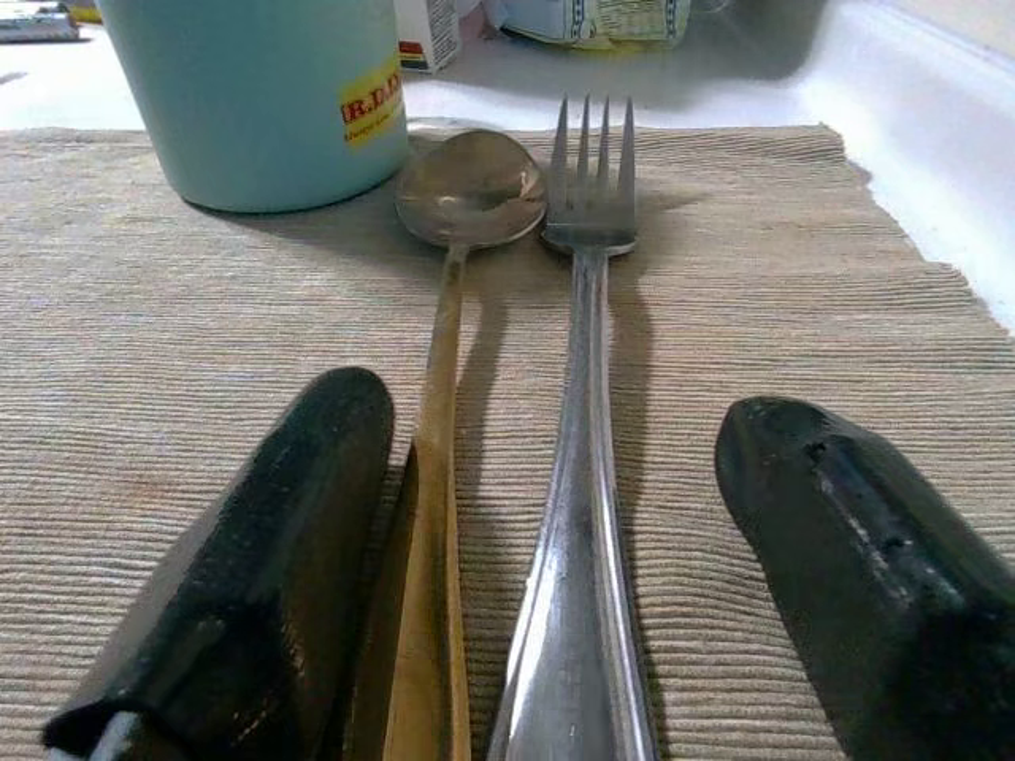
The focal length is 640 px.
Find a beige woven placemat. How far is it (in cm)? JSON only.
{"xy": [191, 347], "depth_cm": 12.3}
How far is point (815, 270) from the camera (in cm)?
13.9
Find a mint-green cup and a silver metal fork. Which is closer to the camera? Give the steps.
Mint-green cup: at (254, 94), depth ≈ 14.0 cm
Silver metal fork: at (584, 474), depth ≈ 9.6 cm
Depths: 9.6 < 14.0
Closer to the camera: silver metal fork
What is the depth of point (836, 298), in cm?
13.1
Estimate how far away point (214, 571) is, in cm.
5.8
